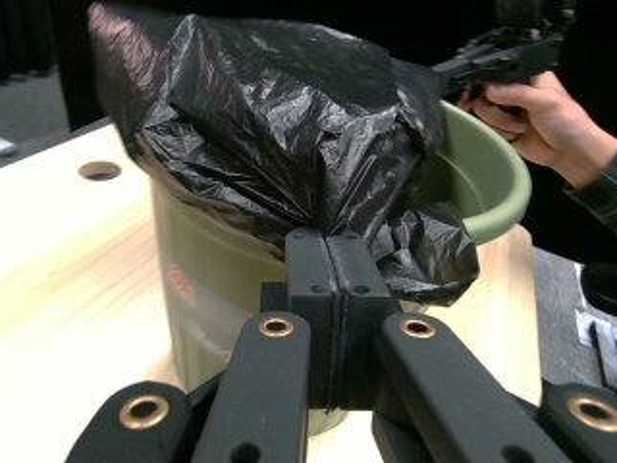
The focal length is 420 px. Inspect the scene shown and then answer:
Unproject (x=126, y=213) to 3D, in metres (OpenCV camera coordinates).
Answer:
(-0.199, -0.020, 0.444)

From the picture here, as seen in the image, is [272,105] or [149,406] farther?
[272,105]

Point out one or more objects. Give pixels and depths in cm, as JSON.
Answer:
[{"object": "bin", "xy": [471, 174], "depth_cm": 26.8}]

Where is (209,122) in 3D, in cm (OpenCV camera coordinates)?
(-3.3, -3.7, 13.9)

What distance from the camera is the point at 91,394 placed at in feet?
0.914

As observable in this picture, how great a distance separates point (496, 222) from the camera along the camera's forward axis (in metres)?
0.193

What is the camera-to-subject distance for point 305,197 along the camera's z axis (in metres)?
0.127

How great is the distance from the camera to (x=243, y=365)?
0.061 metres

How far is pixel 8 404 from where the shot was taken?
0.261 meters

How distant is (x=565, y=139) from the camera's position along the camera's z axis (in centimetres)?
42.5

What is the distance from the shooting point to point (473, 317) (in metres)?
0.423

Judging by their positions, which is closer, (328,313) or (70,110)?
(328,313)

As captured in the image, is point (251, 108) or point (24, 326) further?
point (24, 326)

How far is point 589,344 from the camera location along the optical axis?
1.370 meters

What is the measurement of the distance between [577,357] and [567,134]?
116.2cm

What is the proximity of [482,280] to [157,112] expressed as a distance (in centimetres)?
42.3

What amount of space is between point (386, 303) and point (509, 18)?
418 millimetres

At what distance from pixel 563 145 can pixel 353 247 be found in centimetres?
41.6
